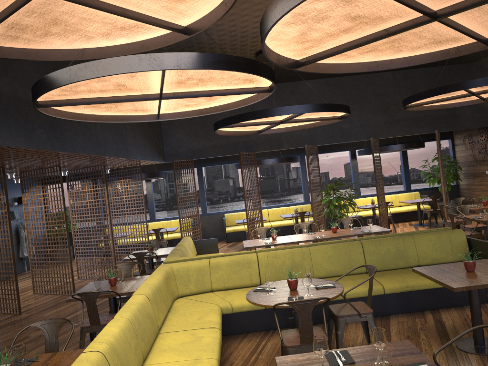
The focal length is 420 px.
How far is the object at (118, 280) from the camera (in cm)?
592.4
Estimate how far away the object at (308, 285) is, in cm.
415.8
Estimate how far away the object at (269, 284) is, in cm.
437.0
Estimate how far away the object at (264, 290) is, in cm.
454.1
